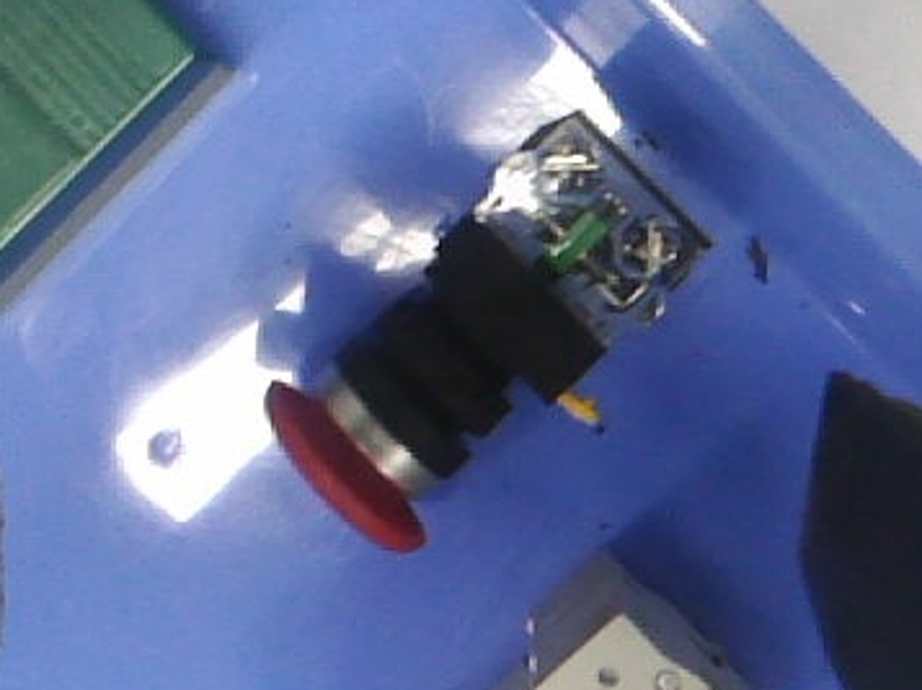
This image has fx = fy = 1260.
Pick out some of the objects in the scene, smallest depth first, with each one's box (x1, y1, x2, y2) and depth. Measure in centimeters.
small electric motor: [266, 114, 710, 550]; 21.7 cm
green plastic part: [542, 209, 620, 274]; 21.7 cm

